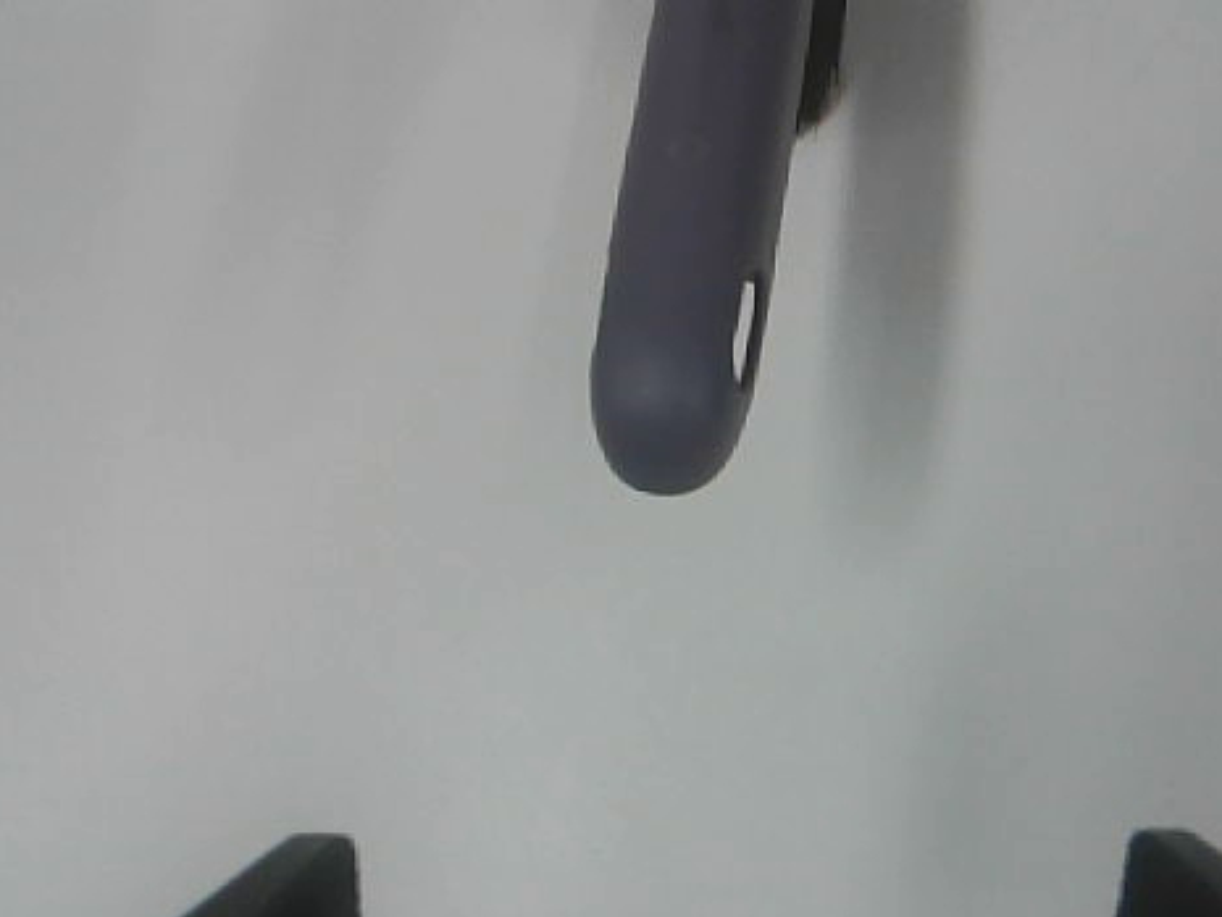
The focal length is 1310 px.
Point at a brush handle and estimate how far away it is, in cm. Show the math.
Pixel: (700, 198)
Endpoints: (613, 228), (774, 253)
Apparent span = √((774 - 613)² + (253 - 228)²) = 163 px
Actual span ≈ 2.9 cm
Depth = focal length · actual span / apparent span = 1310 · 2.9 / 163 = 23.3 cm
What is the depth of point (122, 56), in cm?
39.2
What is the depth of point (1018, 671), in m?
0.349
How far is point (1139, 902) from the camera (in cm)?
11.4
